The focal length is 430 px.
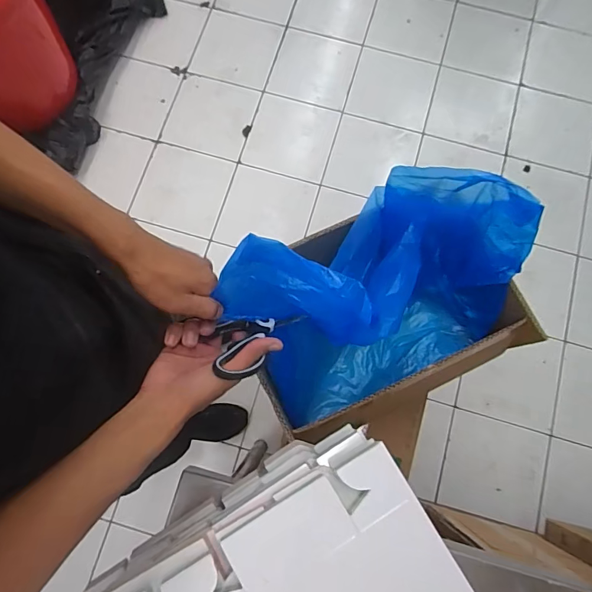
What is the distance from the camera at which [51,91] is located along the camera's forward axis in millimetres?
1349

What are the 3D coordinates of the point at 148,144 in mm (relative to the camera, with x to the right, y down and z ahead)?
(-530, -543, 1537)

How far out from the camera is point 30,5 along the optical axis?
1172 mm

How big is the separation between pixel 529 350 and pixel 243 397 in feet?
3.06

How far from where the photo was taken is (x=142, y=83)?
159.0 cm

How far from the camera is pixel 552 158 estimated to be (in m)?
1.81

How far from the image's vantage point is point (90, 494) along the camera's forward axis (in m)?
0.34

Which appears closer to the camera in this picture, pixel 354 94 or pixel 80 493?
pixel 80 493

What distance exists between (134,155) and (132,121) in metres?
0.13

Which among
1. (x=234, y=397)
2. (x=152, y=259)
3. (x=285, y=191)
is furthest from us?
(x=285, y=191)

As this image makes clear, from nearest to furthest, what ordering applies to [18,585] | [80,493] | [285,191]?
[18,585]
[80,493]
[285,191]

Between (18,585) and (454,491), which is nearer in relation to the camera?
(18,585)

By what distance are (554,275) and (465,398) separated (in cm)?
51.6

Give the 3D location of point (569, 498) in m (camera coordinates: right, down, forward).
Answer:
(0.809, 0.601, 1.270)

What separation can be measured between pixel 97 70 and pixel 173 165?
16.69 inches

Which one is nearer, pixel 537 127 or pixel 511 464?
pixel 511 464

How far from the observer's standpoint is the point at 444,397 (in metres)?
1.34

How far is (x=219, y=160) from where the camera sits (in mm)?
1525

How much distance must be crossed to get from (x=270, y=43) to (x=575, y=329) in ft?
4.86

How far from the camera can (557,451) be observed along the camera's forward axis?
133.0 centimetres

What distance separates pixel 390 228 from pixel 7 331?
17.98 inches

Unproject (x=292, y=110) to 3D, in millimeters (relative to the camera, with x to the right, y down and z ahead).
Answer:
(-12, -684, 1579)

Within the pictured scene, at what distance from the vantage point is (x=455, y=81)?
160.2 centimetres
